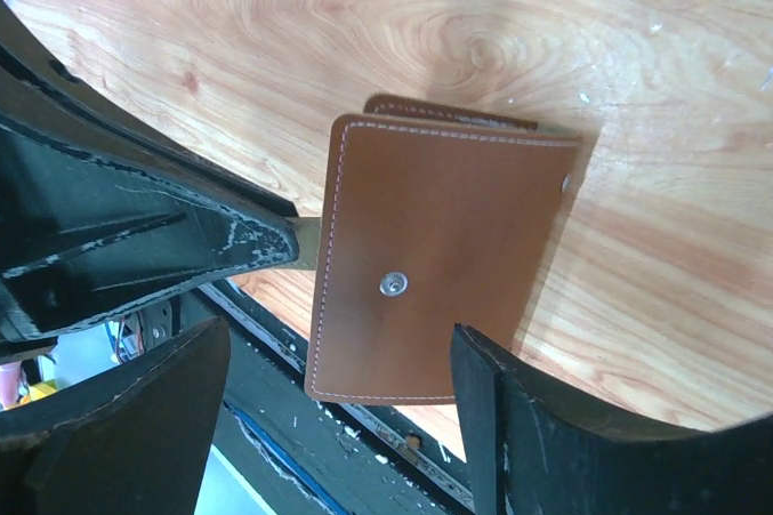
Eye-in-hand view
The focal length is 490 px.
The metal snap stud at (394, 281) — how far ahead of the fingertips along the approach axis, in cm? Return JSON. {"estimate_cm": 1.9}
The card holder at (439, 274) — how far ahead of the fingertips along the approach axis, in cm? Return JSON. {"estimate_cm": 2.2}
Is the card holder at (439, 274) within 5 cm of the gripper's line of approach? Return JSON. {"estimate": true}
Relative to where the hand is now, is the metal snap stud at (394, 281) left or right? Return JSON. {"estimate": "right"}
